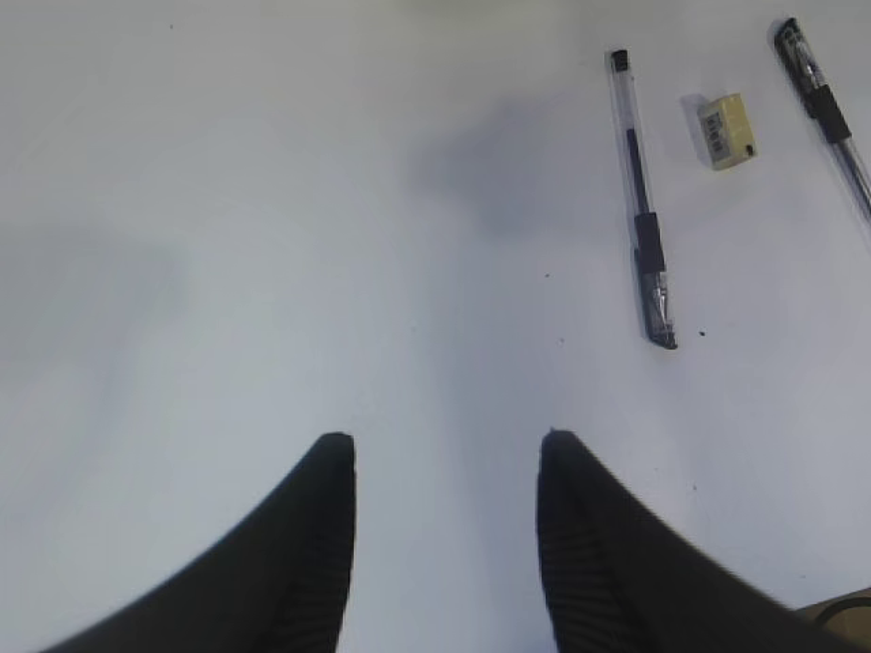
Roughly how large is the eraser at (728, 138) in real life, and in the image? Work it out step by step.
Physical size ≈ 3.3 cm
Opposite edges: (716, 100), (736, 163)
Apparent size = √((736 − 716)² + (163 − 100)²) = 66 px
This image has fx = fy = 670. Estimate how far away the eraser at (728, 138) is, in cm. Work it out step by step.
Distance from the camera = focal length × physical size / apparent size = 670 × 3.3 / 66 = 33.5 cm
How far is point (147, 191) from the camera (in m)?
0.311
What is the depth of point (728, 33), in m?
0.351
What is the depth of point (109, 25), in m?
0.313
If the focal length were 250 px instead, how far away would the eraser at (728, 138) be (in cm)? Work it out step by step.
Distance from the camera = focal length × physical size / apparent size = 250 × 3.3 / 66 = 12.5 cm
